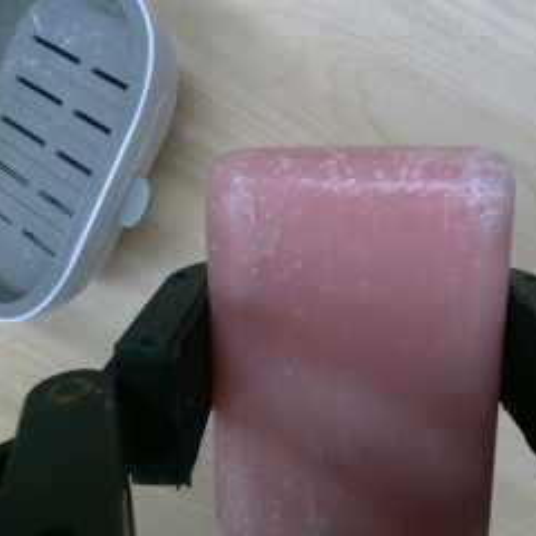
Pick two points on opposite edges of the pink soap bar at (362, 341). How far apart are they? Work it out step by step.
True span ≈ 4.9 cm
Opposite edges: (213, 341), (499, 341)
Span in the image = 499 − 213 = 286 px
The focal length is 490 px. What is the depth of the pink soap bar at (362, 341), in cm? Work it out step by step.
Distance = focal length × true span / span in the image = 490 × 4.9 / 286 = 8.4 cm
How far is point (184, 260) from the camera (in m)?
0.217
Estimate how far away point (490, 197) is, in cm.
7.4
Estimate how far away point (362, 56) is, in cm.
19.9
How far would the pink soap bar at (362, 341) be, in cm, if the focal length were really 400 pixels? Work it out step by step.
Distance = focal length × true span / span in the image = 400 × 4.9 / 286 = 6.9 cm
